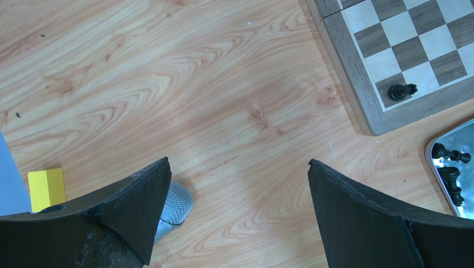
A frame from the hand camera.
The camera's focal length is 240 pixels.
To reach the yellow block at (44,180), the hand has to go left.
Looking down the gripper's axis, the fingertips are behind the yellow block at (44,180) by 62 mm.
